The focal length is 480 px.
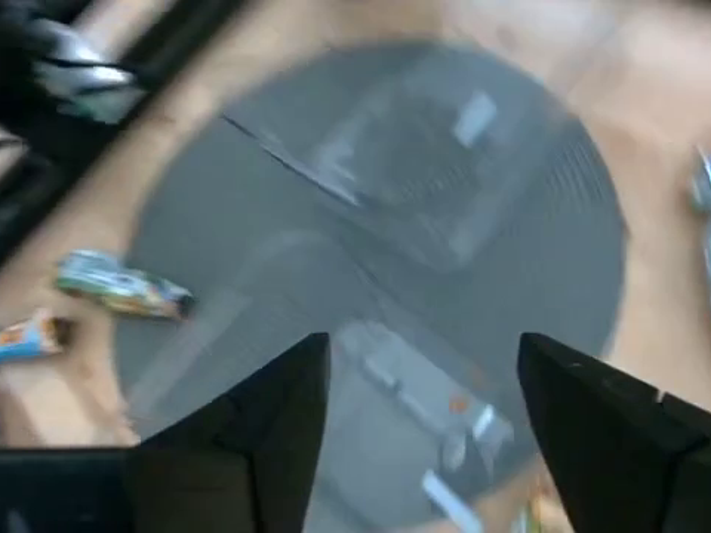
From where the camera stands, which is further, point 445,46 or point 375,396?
point 445,46

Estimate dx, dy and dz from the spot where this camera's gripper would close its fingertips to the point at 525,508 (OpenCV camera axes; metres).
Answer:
(0.074, 0.110, 0.140)

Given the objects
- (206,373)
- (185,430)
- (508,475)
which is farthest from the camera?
(206,373)

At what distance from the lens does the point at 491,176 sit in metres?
0.32

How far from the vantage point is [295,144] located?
39.0 centimetres

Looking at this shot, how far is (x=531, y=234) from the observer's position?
0.982ft

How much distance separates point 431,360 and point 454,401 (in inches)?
1.10

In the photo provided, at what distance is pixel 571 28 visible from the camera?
1.144ft

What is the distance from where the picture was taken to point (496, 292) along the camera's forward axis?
293 millimetres

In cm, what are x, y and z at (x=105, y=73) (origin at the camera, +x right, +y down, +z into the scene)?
(-22.6, -17.5, 44.3)

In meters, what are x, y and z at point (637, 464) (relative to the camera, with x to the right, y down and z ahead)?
(0.039, 0.027, 0.063)

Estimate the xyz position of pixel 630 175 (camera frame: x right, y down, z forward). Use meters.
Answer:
(0.175, -0.058, 0.294)

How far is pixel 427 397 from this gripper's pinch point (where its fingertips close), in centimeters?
18.7

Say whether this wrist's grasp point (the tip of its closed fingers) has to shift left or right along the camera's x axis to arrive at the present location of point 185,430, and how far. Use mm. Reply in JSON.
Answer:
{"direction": "left", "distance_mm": 38}

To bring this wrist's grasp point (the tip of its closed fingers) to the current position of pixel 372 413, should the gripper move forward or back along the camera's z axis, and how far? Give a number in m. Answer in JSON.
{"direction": "forward", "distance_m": 0.182}

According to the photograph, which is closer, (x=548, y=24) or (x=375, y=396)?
(x=375, y=396)

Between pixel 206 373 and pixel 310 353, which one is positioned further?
pixel 206 373

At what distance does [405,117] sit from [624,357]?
22.6 centimetres

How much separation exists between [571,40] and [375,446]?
0.32 m

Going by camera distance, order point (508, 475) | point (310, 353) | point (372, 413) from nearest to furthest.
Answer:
1. point (310, 353)
2. point (508, 475)
3. point (372, 413)

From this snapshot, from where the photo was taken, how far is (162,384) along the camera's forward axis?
0.35 metres

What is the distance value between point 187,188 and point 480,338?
0.897 feet

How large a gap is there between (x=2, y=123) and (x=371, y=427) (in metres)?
0.39

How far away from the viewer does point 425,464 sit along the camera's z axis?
270 mm

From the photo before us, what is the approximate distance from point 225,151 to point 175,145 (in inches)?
2.25

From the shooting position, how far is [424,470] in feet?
0.88

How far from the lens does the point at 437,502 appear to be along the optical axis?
0.856ft
